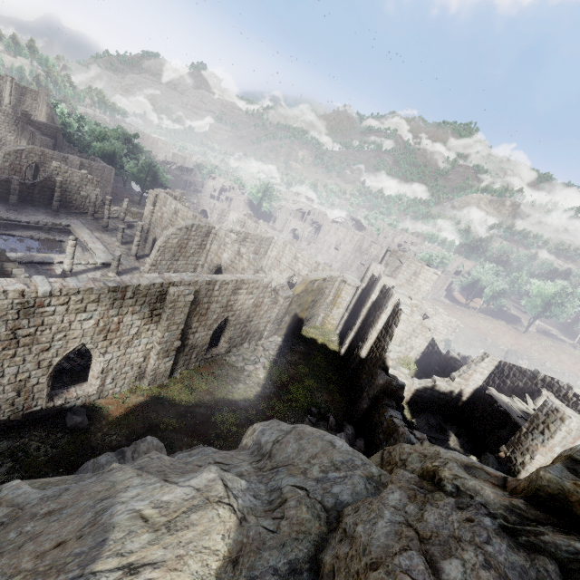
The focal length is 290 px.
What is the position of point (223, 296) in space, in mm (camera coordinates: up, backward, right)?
(-412, -17594, -4041)

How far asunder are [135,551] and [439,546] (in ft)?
10.4

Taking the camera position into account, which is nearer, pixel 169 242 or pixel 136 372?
pixel 136 372

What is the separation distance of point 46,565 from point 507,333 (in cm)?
7491

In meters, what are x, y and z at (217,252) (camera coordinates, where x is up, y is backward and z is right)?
(3.50, -27.00, -6.71)

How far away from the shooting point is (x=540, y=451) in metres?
12.2

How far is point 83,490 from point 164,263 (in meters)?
23.1

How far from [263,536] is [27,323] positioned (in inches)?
435

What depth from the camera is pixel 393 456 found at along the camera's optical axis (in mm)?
7789

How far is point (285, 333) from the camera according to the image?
27109mm

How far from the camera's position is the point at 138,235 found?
29.0 meters

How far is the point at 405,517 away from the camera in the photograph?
3.34 m

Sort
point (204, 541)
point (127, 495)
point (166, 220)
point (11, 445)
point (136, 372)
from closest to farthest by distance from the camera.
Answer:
point (204, 541), point (127, 495), point (11, 445), point (136, 372), point (166, 220)

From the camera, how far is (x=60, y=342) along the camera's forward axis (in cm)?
1138

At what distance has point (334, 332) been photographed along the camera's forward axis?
1273 inches

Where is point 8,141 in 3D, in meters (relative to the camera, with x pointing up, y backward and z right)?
(25.90, -50.69, -49.18)

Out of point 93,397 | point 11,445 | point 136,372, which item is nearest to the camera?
point 11,445

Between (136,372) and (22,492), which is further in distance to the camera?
(136,372)

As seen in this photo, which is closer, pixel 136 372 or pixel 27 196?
pixel 136 372

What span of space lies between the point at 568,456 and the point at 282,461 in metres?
4.05

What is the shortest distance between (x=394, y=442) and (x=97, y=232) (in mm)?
34850

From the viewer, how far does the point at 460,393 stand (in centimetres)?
2325

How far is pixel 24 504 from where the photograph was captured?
372 cm
